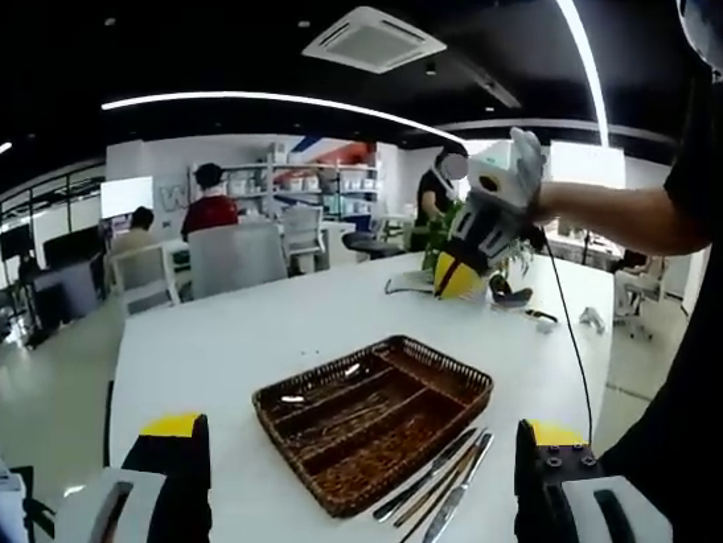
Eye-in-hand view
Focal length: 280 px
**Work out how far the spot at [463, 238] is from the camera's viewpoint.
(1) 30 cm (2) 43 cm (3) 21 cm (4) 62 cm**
1

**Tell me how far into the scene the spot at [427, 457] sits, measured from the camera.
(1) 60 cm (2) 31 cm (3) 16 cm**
2

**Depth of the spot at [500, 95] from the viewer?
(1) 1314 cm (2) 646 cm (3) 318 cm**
3

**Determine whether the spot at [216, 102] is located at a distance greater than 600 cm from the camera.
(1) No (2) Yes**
1

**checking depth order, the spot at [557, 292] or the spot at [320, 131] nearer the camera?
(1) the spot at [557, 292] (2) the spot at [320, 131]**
1

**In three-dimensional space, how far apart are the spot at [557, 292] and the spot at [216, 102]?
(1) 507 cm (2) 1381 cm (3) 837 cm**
1

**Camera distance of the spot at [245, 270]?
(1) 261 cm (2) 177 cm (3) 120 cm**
3

